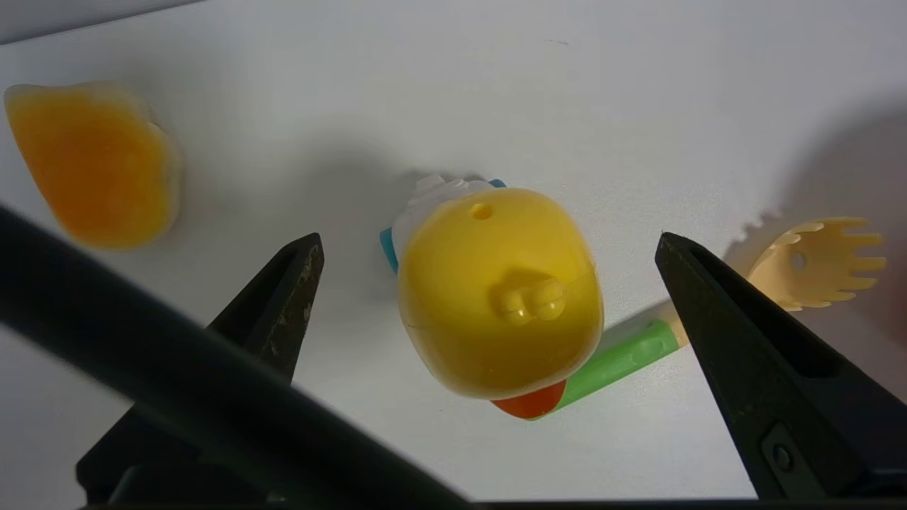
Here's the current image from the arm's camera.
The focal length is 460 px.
Before I do anything, I need to know how wide the yellow duck seen at <502, 309> is. -> The estimated width of the yellow duck seen at <502, 309> is 4.5 cm.
